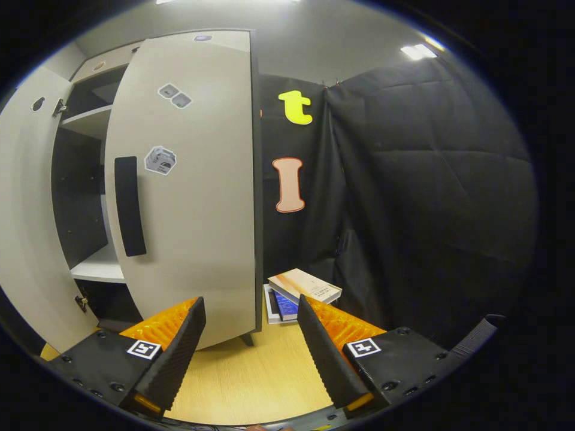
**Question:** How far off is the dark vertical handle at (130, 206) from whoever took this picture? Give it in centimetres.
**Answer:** 20.7

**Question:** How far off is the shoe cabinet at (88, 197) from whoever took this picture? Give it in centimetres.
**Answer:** 34.0

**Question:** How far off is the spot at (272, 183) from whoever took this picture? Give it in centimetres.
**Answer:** 90.5

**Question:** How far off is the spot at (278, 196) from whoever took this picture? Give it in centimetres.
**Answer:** 92.9

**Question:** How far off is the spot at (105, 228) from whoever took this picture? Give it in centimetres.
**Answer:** 44.4

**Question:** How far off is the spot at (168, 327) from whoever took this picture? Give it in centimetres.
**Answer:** 7.9

